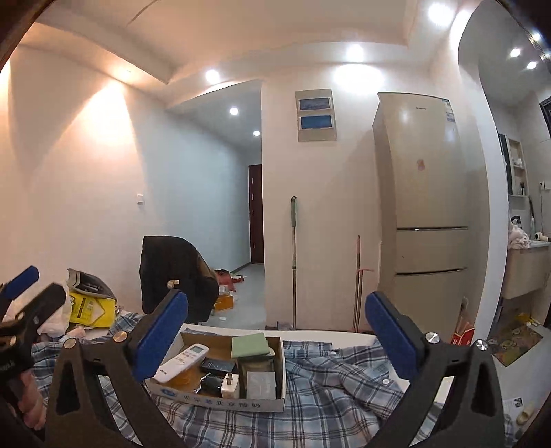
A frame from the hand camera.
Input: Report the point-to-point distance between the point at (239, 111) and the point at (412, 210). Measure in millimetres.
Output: 2443
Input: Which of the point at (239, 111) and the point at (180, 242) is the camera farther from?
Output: point at (239, 111)
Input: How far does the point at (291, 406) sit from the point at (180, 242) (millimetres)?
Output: 1453
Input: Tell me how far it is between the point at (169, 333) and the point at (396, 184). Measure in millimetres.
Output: 1192
